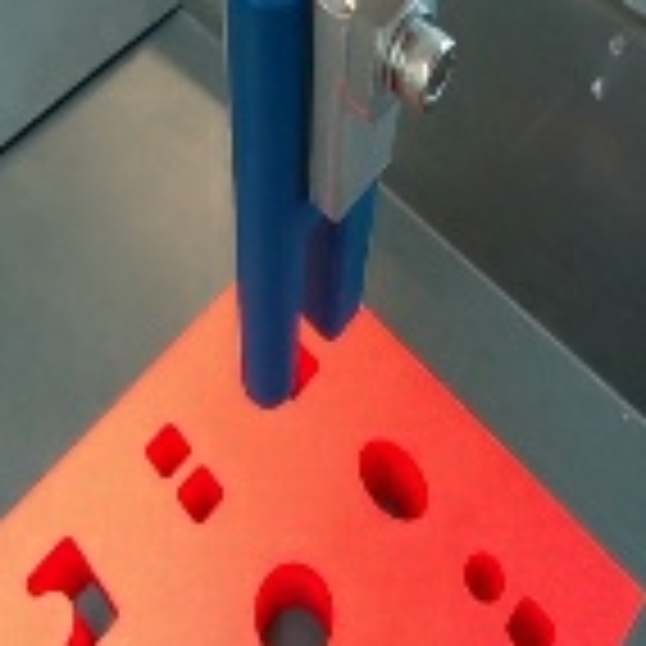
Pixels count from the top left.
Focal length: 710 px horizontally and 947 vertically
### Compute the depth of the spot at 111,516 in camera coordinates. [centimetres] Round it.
It's about 34cm away.

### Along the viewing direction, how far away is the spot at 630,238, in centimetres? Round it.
Around 40cm.

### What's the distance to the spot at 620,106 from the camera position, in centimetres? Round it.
About 38cm from the camera.

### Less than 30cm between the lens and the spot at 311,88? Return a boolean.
True

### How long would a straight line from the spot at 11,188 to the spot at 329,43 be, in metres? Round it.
Just about 0.43m.

